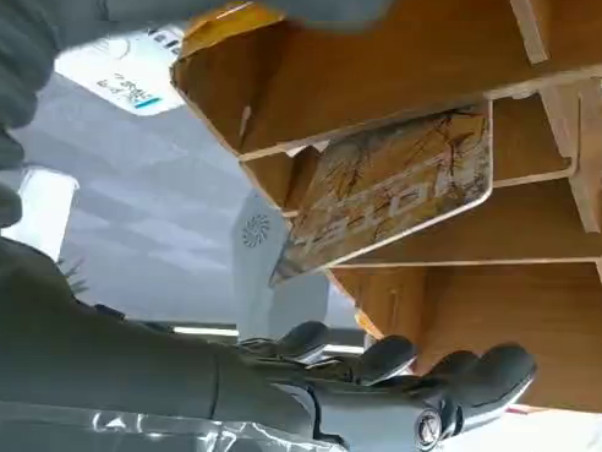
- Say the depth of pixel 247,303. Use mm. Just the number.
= 1302
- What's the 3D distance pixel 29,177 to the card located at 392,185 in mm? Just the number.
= 3022
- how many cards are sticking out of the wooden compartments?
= one
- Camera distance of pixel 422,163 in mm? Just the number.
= 112
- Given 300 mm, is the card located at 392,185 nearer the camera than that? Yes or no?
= Yes
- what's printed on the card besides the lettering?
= dark branch-like tree shapes
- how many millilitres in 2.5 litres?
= 2500 ml
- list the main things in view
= robot hand, hotel card, wooden compartments, white objects, grey floor
